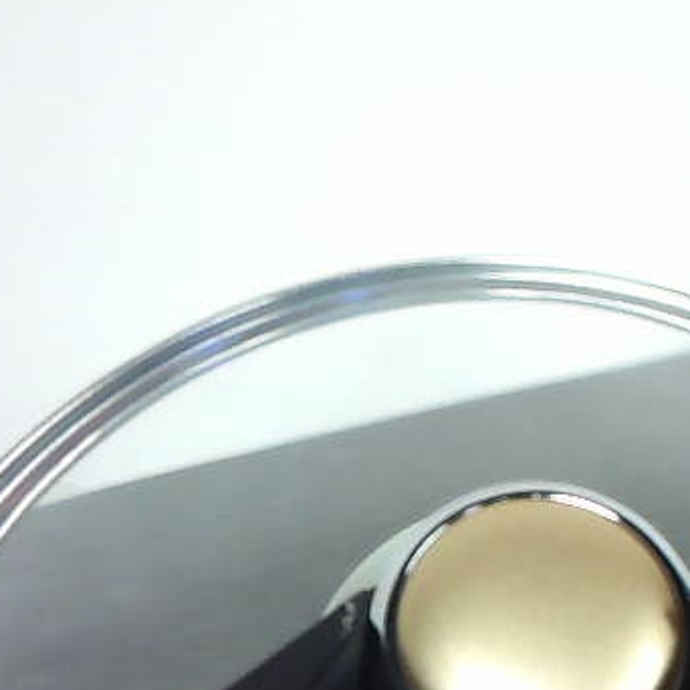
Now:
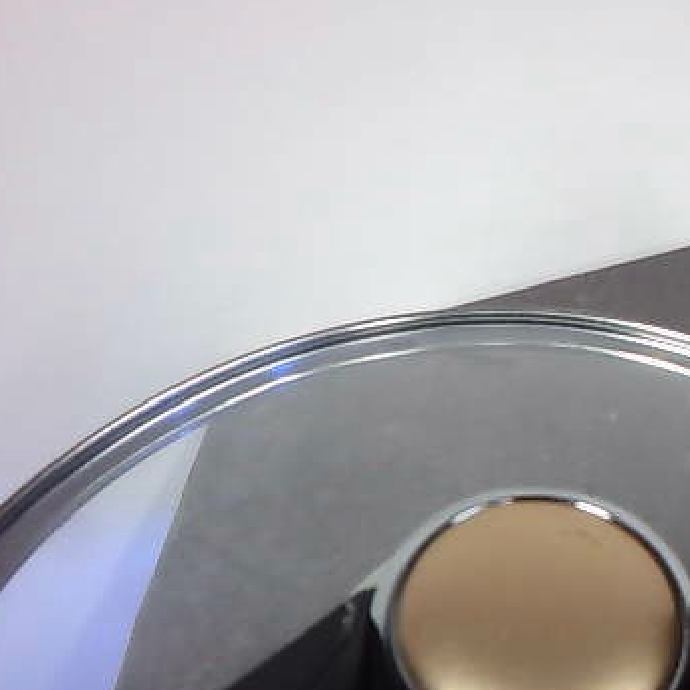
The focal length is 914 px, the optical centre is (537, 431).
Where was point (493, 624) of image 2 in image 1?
moved
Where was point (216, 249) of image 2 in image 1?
out of view
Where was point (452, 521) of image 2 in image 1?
moved
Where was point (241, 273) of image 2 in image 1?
out of view
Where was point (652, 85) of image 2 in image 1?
[403, 241]
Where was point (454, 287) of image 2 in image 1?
[193, 429]
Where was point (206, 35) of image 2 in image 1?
out of view
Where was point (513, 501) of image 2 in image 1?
moved
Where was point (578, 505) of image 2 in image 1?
moved
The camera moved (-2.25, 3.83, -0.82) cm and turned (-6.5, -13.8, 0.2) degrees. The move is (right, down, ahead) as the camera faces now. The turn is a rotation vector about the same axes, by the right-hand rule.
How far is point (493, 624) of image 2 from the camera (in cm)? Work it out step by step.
Same point in image 1: it moved, so can't triangulate
Depth by eye: about 11.7 cm
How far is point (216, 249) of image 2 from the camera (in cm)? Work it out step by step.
Same point in image 1: out of view, so can't triangulate
Depth by eye: about 74.4 cm
